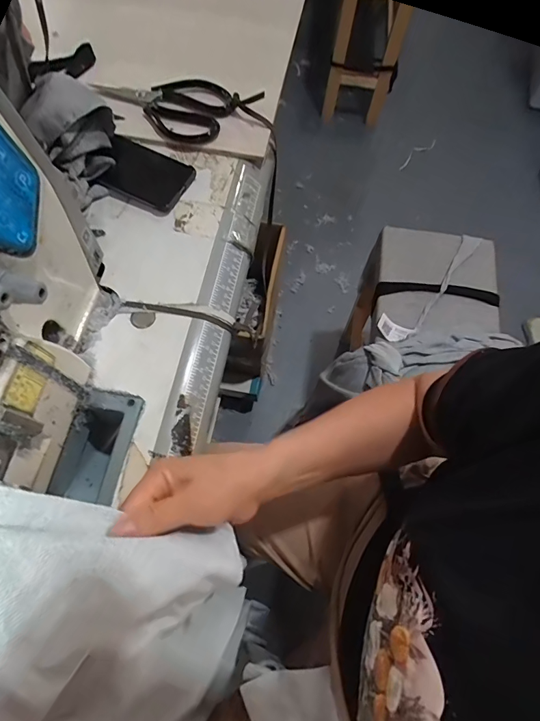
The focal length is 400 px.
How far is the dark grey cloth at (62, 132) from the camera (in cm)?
44.7
